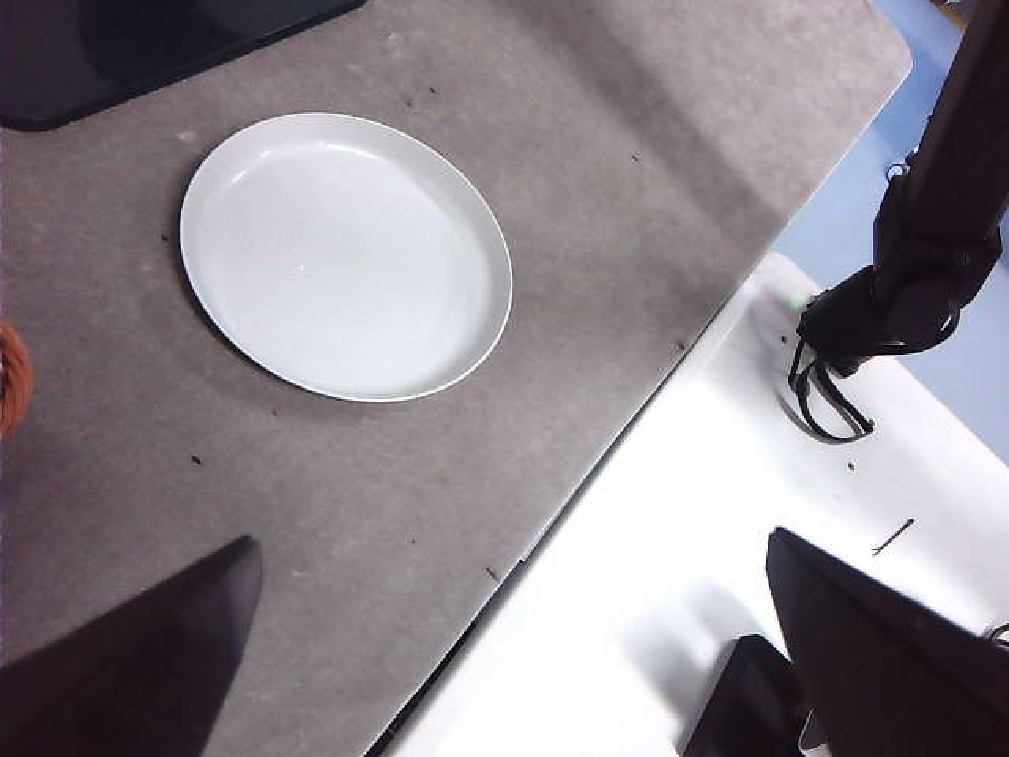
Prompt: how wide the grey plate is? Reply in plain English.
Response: That'd be about 18.7 cm.

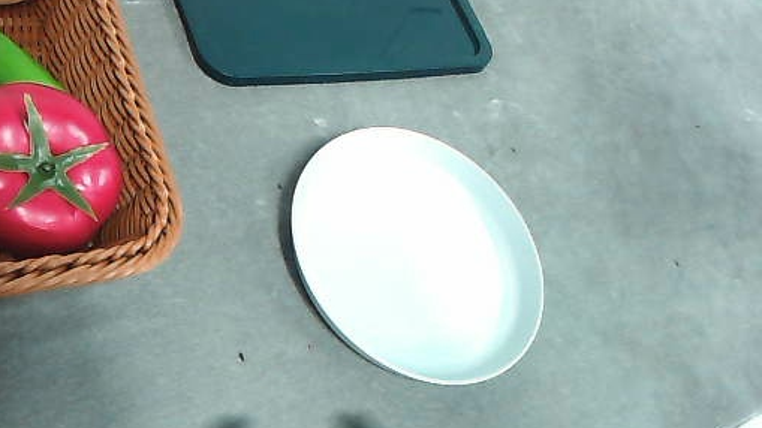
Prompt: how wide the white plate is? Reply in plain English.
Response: That'd be about 18.8 cm.

